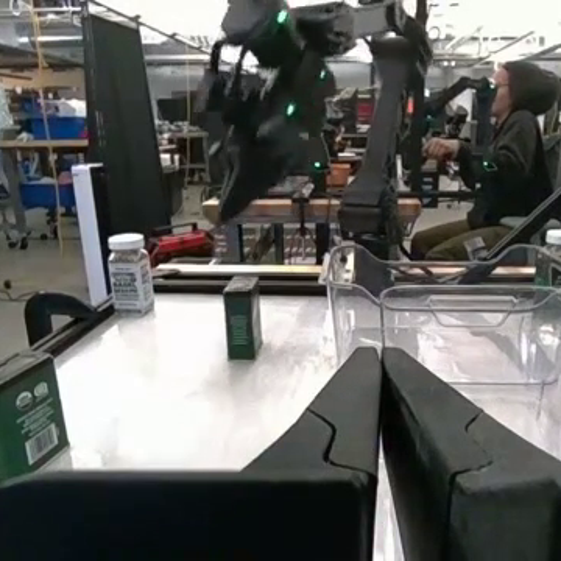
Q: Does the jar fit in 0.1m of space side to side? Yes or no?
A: yes
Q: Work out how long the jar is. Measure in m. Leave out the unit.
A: 0.11
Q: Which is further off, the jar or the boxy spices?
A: jar
